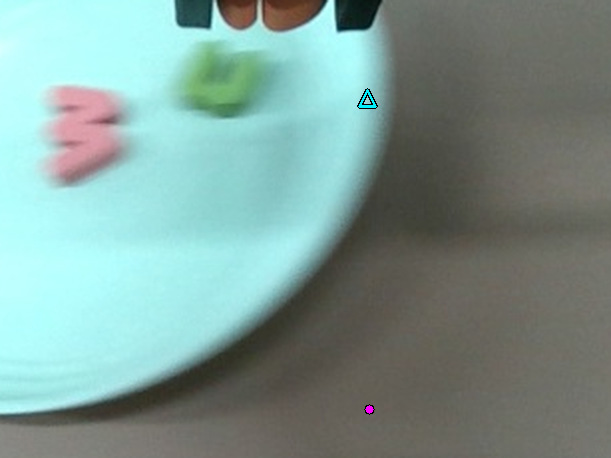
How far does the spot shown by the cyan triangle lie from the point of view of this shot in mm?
221 mm
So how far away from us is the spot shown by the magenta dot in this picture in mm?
207 mm
